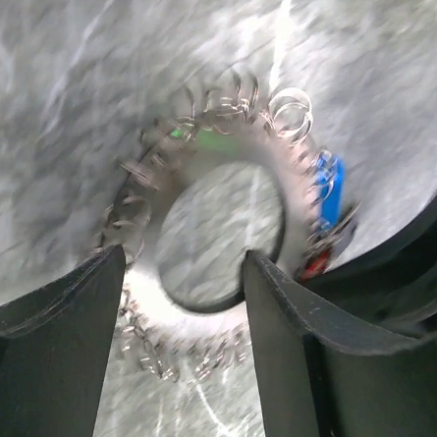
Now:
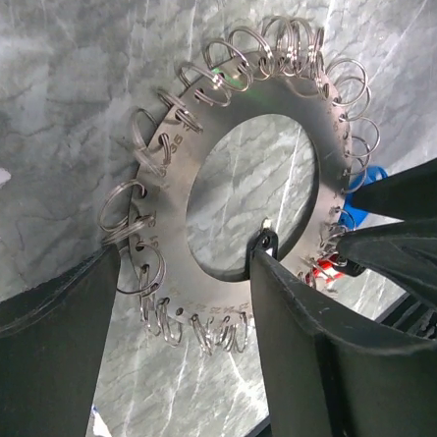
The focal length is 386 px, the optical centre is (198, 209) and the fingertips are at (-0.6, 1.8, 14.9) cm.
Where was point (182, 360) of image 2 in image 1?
[159, 414]
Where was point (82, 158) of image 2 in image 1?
[48, 264]
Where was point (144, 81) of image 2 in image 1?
[99, 194]
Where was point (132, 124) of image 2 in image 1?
[89, 230]
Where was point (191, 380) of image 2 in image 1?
[170, 430]
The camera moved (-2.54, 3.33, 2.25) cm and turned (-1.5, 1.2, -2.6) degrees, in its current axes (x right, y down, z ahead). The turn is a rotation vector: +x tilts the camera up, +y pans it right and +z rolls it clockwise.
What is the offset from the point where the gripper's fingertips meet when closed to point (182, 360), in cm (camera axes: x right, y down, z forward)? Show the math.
In image 1: (159, 414)
Lens distortion: small
With the camera's turn undone = (159, 414) rotated by (1.5, -1.2, 2.6) degrees = (142, 400)
Disparity in x = 142 - 182 = -40 px
Pixels from centre = 142 - 198 = -56 px
Depth = (focal length * move right - pixels from centre * move ahead) / disparity = (386 * (-2.54) - (-56) * 2.25) / (-40) = (-980.44 - (-126)) / (-40) = -854.44 / (-40) = 21.4 cm
Right of the camera = (x - centre x) * depth / focal length = (182 - 198) * 21.4 / 386 = -0.9 cm
Down from the camera = (y - centre y) * depth / focal length = (360 - 209) * 21.4 / 386 = 8.4 cm
From the fingertips = (right, down, depth) - fingertips = (-0.9, 8.4, 21.4) - (-0.6, 1.8, 14.9) = (-0.3, 6.6, 6.5) cm
Between the fingers? no
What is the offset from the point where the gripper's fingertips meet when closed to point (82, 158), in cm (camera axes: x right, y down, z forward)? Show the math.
In image 1: (48, 264)
Lens distortion: small
With the camera's turn undone = (48, 264) rotated by (1.5, -1.2, 2.6) degrees = (37, 247)
Disparity in y = 247 - 158 = 89 px
Pixels from centre = 247 - 209 = 38 px
Depth = (focal length * move down - pixels from centre * move ahead) / disparity = (386 * 3.33 - 38 * 2.25) / 89 = (1285.38 - 85.5) / 89 = 1199.88 / 89 = 13.5 cm
Right of the camera = (x - centre x) * depth / focal length = (82 - 198) * 13.5 / 386 = -4.1 cm
Down from the camera = (y - centre y) * depth / focal length = (158 - 209) * 13.5 / 386 = -1.8 cm
From the fingertips = (right, down, depth) - fingertips = (-4.1, -1.8, 13.5) - (-0.6, 1.8, 14.9) = (-3.5, -3.6, -1.4) cm
Between the fingers? no
